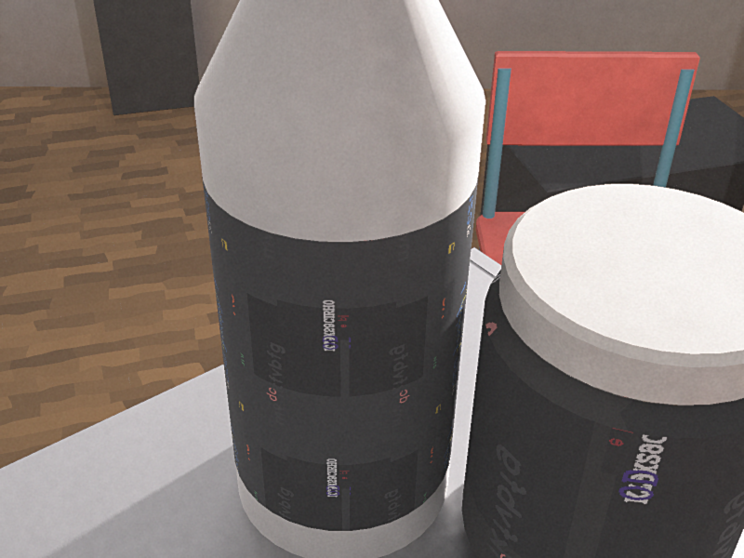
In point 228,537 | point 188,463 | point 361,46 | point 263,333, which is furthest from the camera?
point 188,463

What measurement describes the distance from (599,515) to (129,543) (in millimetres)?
141

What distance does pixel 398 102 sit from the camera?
18.5 centimetres

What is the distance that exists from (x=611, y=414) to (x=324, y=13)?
0.347 feet

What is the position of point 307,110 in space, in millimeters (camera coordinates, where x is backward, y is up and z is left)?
(-183, 35, 13)

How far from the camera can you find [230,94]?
19.2cm

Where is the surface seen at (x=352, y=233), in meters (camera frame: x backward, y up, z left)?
(-0.195, 0.010, 0.004)

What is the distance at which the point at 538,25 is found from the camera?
11.557ft

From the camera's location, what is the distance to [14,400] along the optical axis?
2.204m

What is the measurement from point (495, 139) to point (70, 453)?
1.707 m

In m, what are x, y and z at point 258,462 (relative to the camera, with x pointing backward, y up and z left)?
(-0.252, -0.052, 0.032)

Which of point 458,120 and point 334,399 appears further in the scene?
point 334,399

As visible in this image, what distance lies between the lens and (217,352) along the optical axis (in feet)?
7.724

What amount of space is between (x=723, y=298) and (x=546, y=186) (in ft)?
7.351

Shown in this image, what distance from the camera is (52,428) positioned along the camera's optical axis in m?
2.131

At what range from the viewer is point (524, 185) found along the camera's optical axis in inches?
98.72

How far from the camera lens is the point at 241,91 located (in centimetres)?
18.9

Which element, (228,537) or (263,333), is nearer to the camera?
(263,333)

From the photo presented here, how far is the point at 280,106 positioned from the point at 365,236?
0.034 meters

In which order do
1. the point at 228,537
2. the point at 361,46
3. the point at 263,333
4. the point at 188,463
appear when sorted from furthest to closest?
the point at 188,463
the point at 228,537
the point at 263,333
the point at 361,46

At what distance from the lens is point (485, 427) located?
23.4 cm

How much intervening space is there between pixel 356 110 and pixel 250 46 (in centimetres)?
2.7

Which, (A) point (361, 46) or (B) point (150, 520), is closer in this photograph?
(A) point (361, 46)
